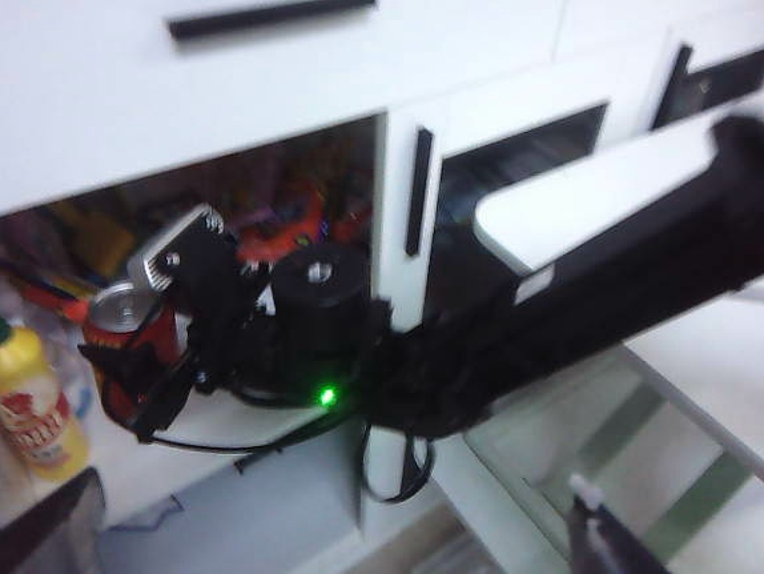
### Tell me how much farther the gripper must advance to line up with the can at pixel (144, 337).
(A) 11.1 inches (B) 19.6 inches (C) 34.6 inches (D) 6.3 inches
A

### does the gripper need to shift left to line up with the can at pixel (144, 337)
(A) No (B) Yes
B

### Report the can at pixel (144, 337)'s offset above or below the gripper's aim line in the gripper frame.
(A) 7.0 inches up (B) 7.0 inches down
B

